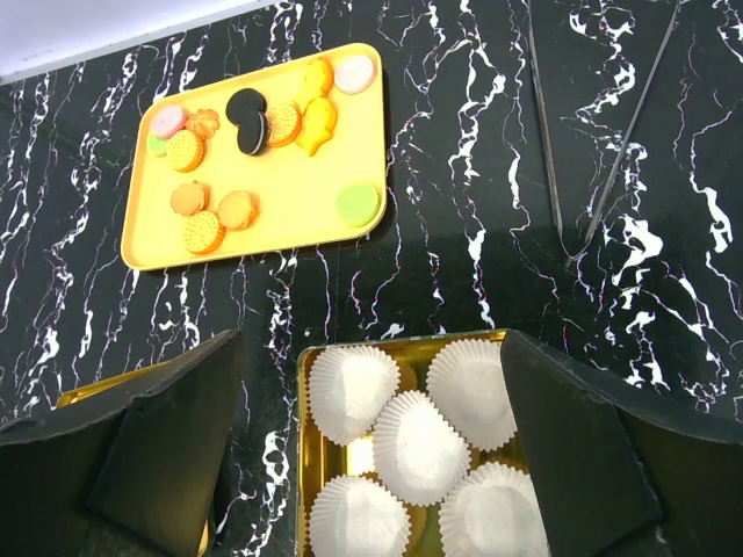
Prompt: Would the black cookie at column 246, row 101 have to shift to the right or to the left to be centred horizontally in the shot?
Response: right

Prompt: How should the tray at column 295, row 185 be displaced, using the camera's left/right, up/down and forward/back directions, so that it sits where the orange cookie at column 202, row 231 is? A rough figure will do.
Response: 0.10 meters to the left, then 0.05 meters down, then 0.01 meters forward

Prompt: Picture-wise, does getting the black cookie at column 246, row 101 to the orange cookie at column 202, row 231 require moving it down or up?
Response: down

